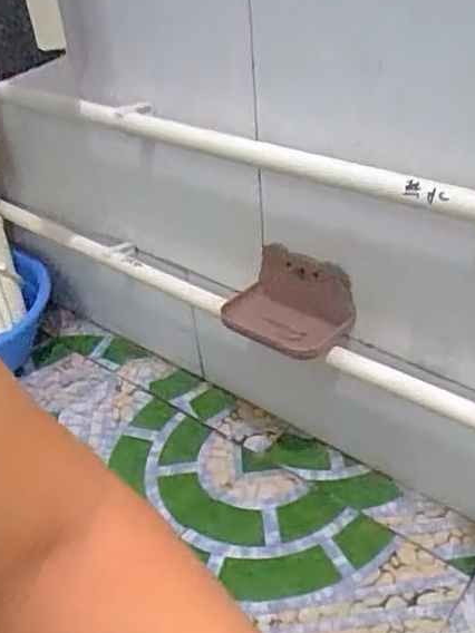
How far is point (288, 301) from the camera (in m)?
0.66
